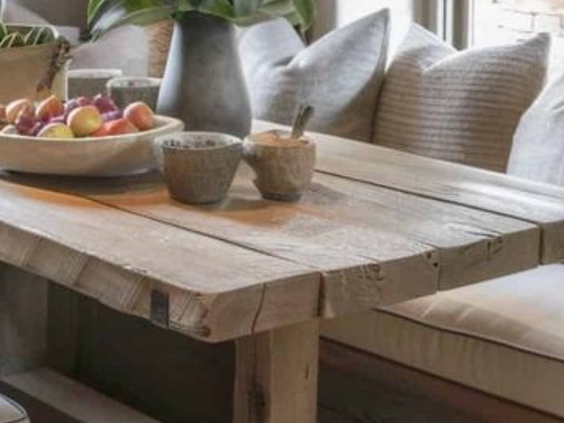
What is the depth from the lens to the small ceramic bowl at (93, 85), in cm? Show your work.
Opposite edges: (66, 73), (120, 73)
Real size across the view: about 11.3 cm
Apparent size = 120 - 66 = 54 px
Focal length: about 1500 px
Distance = focal length * real size / apparent size = 1500 * 11.3 / 54 = 313.9 cm
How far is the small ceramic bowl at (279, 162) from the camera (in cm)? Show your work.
Opposite edges: (243, 158), (316, 158)
Real size across the view: about 12.0 cm
Apparent size = 316 - 243 = 73 px
Distance = focal length * real size / apparent size = 1500 * 12.0 / 73 = 246.6 cm
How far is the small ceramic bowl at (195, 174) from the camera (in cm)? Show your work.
Opposite edges: (158, 164), (241, 164)
Real size across the view: about 13.5 cm
Apparent size = 241 - 158 = 83 px
Distance = focal length * real size / apparent size = 1500 * 13.5 / 83 = 244.0 cm
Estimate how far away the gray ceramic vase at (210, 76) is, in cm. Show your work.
Opposite edges: (203, 14), (203, 133)
Real size across the view: about 22.1 cm
Apparent size = 133 - 14 = 119 px
Distance = focal length * real size / apparent size = 1500 * 22.1 / 119 = 278.6 cm
